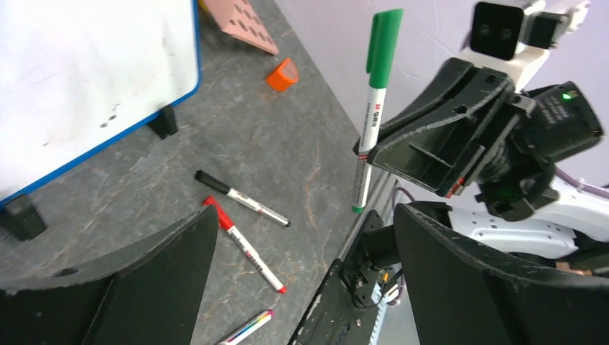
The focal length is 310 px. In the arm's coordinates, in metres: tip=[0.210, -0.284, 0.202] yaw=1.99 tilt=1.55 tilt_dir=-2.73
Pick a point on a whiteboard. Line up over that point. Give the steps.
Whiteboard: pixel (100, 64)
Going straight down, the gripper lands at: (142, 298)
Gap right in the picture ≈ -0.109 m
Gap up in the picture ≈ 0.135 m
Picture right, in the arm's axes = (cos(yaw), sin(yaw)) = (cos(1.99), sin(1.99)) = (-0.407, 0.913)
Picture up, in the arm's axes = (-sin(yaw), cos(yaw)) = (-0.913, -0.407)
Move = gap right · picture right + gap up · picture up = -0.109 · (-0.407, 0.913) + 0.135 · (-0.913, -0.407) = (-0.079, -0.154) m
Target = tip + move = (0.210, -0.284) + (-0.079, -0.154) = (0.131, -0.438) m
Distance to move = √((-0.079)² + (-0.154)²) = 0.173 m
Already lined up (within 0.02 m)? 0.173 ≥ 0.02, so no
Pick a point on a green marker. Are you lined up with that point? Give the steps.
Green marker: pixel (388, 19)
Going straight down, the gripper lands at: (142, 298)
Gap right in the picture ≈ -0.009 m, ignoring height (the point only appears right of the landing spot because of the viewpoint)
Gap up in the picture ≈ 0.082 m
Picture right, in the arm's axes = (cos(yaw), sin(yaw)) = (cos(1.99), sin(1.99)) = (-0.407, 0.913)
Picture up, in the arm's axes = (-sin(yaw), cos(yaw)) = (-0.913, -0.407)
Move = gap right · picture right + gap up · picture up = -0.009 · (-0.407, 0.913) + 0.082 · (-0.913, -0.407) = (-0.071, -0.042) m
Target = tip + move = (0.210, -0.284) + (-0.071, -0.042) = (0.139, -0.326) m
Distance to move = √((-0.071)² + (-0.042)²) = 0.082 m
Lined up (within 0.02 m)? 0.082 ≥ 0.02, so no
